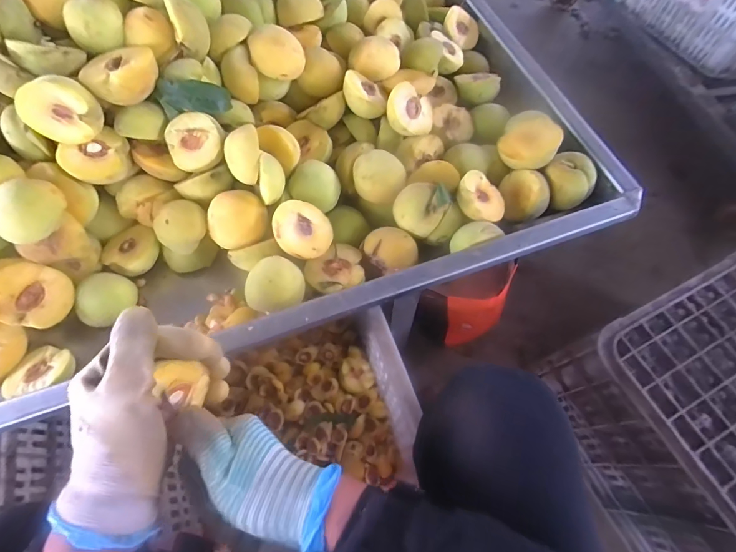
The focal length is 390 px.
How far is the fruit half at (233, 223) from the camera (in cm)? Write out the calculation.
Edge pixels: (207, 220), (268, 220)
Physical size ≈ 6.5 cm
Apparent size = 268 - 207 = 61 px
Distance = focal length * physical size / apparent size = 390 * 6.5 / 61 = 41.6 cm
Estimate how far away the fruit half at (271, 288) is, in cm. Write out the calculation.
Edge pixels: (244, 285), (305, 285)
Physical size ≈ 6.0 cm
Apparent size = 305 - 244 = 61 px
Distance = focal length * physical size / apparent size = 390 * 6.0 / 61 = 38.4 cm
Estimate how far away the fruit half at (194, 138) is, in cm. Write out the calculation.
Edge pixels: (164, 137), (224, 137)
Physical size ≈ 6.3 cm
Apparent size = 224 - 164 = 60 px
Distance = focal length * physical size / apparent size = 390 * 6.3 / 60 = 41.0 cm
